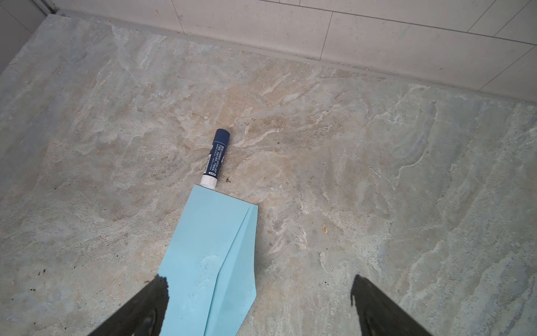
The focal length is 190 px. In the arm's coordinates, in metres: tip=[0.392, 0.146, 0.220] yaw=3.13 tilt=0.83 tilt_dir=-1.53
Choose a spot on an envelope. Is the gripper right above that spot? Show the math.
Envelope: pixel (205, 268)
Where the gripper would land: (265, 268)
Error right in the image ~ -0.091 m
Error up in the image ~ 0.000 m
Image right, in the arm's axes = (cos(yaw), sin(yaw)) = (cos(3.13), sin(3.13)) = (-1.000, 0.012)
Image up, in the arm's axes = (-sin(yaw), cos(yaw)) = (-0.012, -1.000)
Move = error right * image right + error up * image up = -0.091 * (-1.000, 0.012) + 0.000 * (-0.012, -1.000) = (0.091, -0.001) m
New position = tip + move = (0.392, 0.146) + (0.091, -0.001) = (0.483, 0.145) m
Distance to move = sqrt(0.091**2 + (-0.001)**2) = 0.091 m
Lined up (within 0.02 m)? 0.091 >= 0.02, so no
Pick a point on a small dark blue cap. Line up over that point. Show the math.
Small dark blue cap: pixel (222, 134)
Where the gripper would land: (265, 268)
Error right in the image ~ -0.070 m
Error up in the image ~ 0.201 m
Image right, in the arm's axes = (cos(yaw), sin(yaw)) = (cos(3.13), sin(3.13)) = (-1.000, 0.012)
Image up, in the arm's axes = (-sin(yaw), cos(yaw)) = (-0.012, -1.000)
Move = error right * image right + error up * image up = -0.070 * (-1.000, 0.012) + 0.201 * (-0.012, -1.000) = (0.068, -0.202) m
New position = tip + move = (0.392, 0.146) + (0.068, -0.202) = (0.460, -0.056) m
Distance to move = sqrt(0.068**2 + (-0.202)**2) = 0.213 m
Lined up before moving (within 0.02 m)? 0.213 >= 0.02, so no
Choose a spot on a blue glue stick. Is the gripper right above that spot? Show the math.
Blue glue stick: pixel (209, 177)
Where the gripper would land: (265, 268)
Error right in the image ~ -0.087 m
Error up in the image ~ 0.128 m
Image right, in the arm's axes = (cos(yaw), sin(yaw)) = (cos(3.13), sin(3.13)) = (-1.000, 0.012)
Image up, in the arm's axes = (-sin(yaw), cos(yaw)) = (-0.012, -1.000)
Move = error right * image right + error up * image up = -0.087 * (-1.000, 0.012) + 0.128 * (-0.012, -1.000) = (0.085, -0.129) m
New position = tip + move = (0.392, 0.146) + (0.085, -0.129) = (0.477, 0.017) m
Distance to move = sqrt(0.085**2 + (-0.129)**2) = 0.154 m
Lined up (within 0.02 m)? 0.154 >= 0.02, so no
